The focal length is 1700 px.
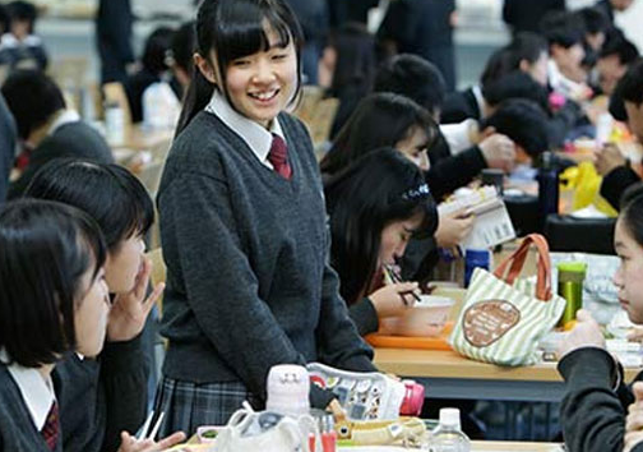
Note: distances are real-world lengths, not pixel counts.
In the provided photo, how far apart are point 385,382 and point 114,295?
0.51 m

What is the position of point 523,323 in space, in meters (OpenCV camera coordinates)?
(0.42, 0.20, 3.47)

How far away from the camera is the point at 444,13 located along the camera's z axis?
10136 mm

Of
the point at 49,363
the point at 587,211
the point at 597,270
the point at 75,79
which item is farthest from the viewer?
the point at 75,79

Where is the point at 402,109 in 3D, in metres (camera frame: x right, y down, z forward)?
(0.21, -0.30, 4.30)

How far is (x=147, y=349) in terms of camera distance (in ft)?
11.5

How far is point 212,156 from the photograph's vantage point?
2.91m

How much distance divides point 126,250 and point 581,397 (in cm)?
79

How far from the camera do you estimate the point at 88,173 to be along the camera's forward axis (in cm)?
284

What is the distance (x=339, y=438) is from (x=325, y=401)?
162 mm

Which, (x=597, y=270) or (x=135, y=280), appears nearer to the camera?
(x=135, y=280)

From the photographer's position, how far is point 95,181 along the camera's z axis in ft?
9.23

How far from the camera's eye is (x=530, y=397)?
352 centimetres

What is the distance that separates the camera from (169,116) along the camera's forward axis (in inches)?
334

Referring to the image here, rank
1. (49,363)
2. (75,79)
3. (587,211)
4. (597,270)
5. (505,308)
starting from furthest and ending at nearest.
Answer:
(75,79)
(587,211)
(597,270)
(505,308)
(49,363)

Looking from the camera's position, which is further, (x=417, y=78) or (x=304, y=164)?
(x=417, y=78)

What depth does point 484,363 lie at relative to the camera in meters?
3.51

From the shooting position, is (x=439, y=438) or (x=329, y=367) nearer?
(x=439, y=438)

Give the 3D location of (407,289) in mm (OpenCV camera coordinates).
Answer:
(187, 137, 3683)

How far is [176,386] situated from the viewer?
3.04 m

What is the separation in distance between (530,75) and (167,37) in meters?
2.22

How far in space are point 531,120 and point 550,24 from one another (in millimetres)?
4076

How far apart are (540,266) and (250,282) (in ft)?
2.84
